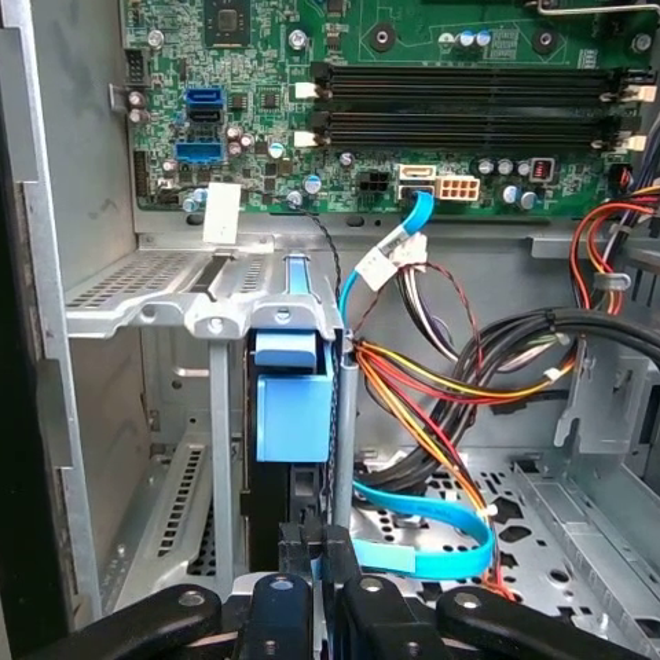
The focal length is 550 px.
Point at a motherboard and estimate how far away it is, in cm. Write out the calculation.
Position in the image: (499, 106)
Edge pixels: (129, 110), (640, 110)
Size in the image = 640 - 129 = 511 px
True size ≈ 23.6 cm
Distance = focal length × true size / size in the image = 550 × 23.6 / 511 = 25.4 cm
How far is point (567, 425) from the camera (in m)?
0.259
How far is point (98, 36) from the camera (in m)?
0.223
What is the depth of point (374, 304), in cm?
29.4
